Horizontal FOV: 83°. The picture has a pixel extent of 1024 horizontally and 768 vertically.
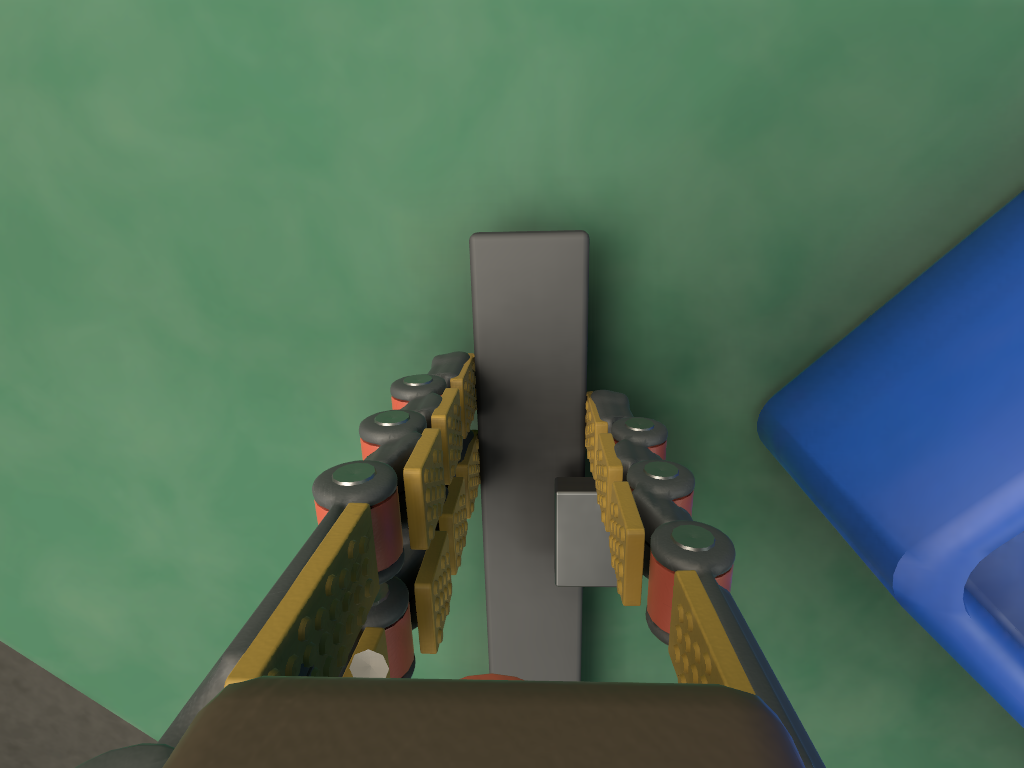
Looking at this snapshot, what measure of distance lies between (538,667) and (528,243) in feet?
0.496

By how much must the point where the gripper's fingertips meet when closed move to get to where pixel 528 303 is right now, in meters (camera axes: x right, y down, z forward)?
(-0.001, -0.041, -0.001)

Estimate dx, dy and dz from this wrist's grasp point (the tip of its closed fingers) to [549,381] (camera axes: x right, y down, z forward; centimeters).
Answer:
(0.6, -1.8, 0.7)

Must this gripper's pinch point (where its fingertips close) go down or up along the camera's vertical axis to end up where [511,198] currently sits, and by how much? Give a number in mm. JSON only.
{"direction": "up", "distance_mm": 76}

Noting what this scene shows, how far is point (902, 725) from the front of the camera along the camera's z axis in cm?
24.6

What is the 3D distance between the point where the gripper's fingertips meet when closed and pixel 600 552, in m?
0.041

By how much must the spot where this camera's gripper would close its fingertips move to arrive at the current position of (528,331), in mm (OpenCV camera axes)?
(-1, -33, 2)

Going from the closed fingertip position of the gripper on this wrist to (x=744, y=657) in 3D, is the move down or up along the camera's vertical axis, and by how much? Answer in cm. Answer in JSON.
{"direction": "down", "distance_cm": 2.0}

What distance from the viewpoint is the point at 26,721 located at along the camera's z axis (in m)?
1.279

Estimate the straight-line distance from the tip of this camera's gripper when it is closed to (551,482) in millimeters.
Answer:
24

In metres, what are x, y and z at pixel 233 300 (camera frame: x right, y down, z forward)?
(-0.095, -0.028, 0.197)

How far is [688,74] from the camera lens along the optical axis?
168 millimetres

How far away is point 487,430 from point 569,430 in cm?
2.6

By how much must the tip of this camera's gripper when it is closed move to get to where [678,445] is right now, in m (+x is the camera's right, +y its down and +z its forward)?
(0.054, 0.004, 0.039)

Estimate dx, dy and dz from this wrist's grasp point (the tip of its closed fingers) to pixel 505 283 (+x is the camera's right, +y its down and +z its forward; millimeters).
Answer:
(-7, -46, -2)

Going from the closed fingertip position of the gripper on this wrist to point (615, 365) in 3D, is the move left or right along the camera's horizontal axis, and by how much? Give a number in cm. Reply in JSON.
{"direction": "right", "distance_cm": 3.0}

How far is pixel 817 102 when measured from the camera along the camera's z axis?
0.169 meters

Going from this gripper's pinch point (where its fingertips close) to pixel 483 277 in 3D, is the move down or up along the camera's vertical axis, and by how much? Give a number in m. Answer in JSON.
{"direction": "up", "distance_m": 0.048}

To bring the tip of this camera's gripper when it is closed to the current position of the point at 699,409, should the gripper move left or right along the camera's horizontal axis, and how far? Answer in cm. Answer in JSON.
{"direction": "right", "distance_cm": 6.0}

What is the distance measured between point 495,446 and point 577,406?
2.9cm
